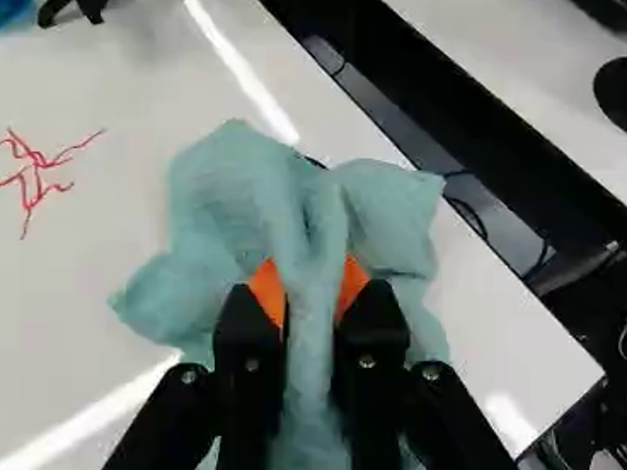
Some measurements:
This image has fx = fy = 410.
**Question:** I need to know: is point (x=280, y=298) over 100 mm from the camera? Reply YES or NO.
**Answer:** YES.

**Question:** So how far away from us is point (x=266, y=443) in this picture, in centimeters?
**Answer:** ~11.3 cm.

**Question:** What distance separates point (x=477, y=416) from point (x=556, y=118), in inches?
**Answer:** ~10.4 in.

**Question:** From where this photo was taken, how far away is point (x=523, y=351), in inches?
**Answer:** ~9.4 in.

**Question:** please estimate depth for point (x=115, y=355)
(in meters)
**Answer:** ~0.234 m.

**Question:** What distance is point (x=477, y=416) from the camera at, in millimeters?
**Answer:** ~115 mm.

